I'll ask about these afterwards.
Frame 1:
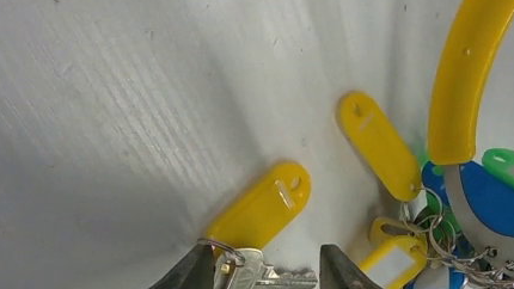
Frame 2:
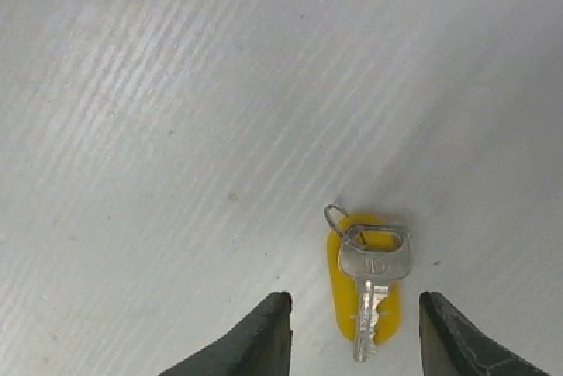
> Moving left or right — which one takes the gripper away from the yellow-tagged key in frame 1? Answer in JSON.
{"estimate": "left"}
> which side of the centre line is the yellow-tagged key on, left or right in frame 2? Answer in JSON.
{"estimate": "right"}
